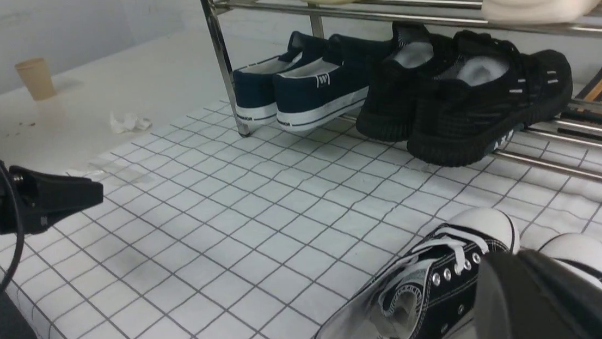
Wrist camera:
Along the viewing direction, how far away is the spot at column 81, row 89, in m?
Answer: 1.21 m
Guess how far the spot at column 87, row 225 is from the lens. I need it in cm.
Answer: 69 cm
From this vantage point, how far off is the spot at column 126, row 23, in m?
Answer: 1.75 m
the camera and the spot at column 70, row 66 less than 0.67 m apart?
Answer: no
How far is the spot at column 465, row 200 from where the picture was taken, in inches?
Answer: 23 in
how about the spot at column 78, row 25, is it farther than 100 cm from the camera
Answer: yes
